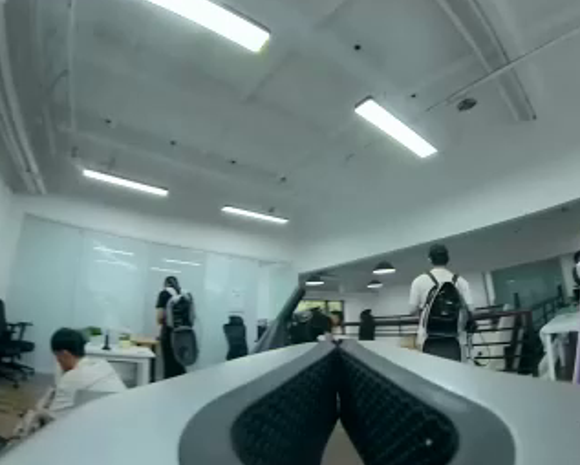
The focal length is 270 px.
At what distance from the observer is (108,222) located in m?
4.55

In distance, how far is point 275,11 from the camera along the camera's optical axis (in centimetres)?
217.6

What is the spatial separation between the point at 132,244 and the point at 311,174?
354.6 cm

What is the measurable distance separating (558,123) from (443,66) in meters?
1.74

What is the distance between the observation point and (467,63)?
94.73 inches

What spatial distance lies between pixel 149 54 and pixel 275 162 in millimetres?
2778

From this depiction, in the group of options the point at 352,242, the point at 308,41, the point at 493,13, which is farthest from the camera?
the point at 352,242

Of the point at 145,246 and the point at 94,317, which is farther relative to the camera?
the point at 145,246

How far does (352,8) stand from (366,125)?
1917 millimetres

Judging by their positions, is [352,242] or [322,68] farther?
[352,242]

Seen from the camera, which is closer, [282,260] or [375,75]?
[375,75]

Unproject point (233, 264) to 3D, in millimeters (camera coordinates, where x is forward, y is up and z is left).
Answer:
(5385, -624, 1101)

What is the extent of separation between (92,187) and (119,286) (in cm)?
182.3

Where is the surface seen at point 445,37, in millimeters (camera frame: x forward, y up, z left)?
(2158, 2016, -1562)

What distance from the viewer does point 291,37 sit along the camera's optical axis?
8.018ft

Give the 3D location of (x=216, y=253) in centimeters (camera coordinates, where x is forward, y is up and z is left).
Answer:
(529.5, -40.9, 139.9)

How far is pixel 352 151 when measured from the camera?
4469 mm

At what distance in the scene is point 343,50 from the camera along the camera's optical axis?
254.4 centimetres

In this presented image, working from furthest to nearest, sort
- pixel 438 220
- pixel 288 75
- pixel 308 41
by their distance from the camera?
pixel 438 220 → pixel 288 75 → pixel 308 41

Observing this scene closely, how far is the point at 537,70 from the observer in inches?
80.49

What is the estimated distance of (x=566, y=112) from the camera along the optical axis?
88.69 inches

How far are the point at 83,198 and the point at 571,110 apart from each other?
7562mm

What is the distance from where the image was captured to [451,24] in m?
2.00
